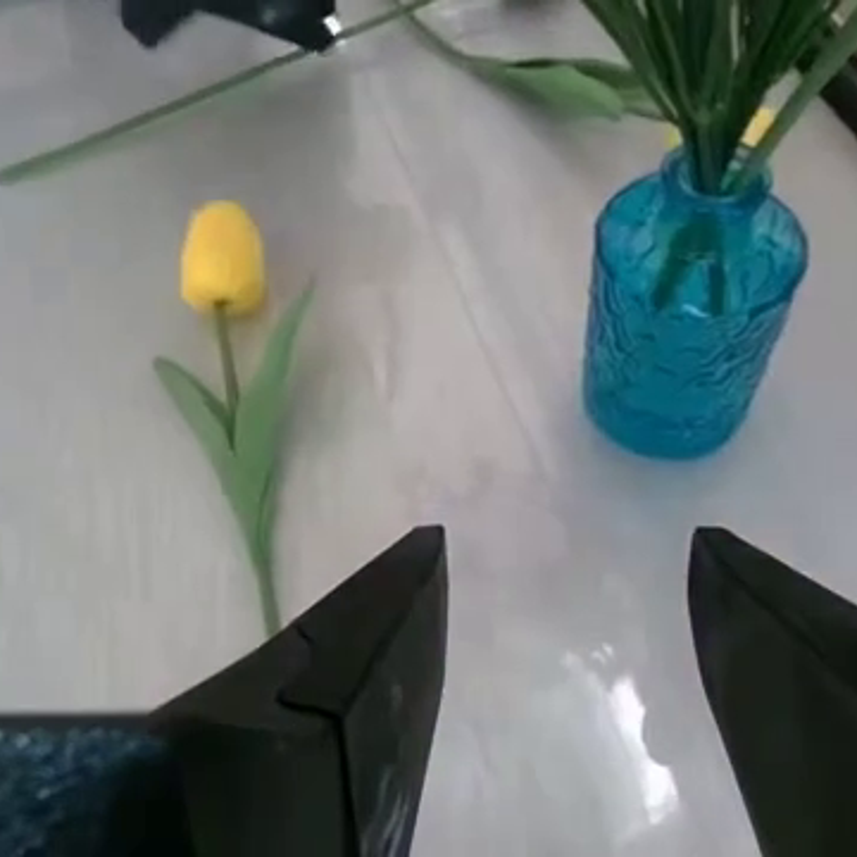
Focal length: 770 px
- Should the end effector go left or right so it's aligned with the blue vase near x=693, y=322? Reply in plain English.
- To reach the blue vase near x=693, y=322, the hand has to go right.
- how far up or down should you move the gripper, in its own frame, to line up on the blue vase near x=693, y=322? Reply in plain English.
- For the arm to point straight at the blue vase near x=693, y=322, its up/down shift in the gripper's own frame is 0.6 centimeters up.
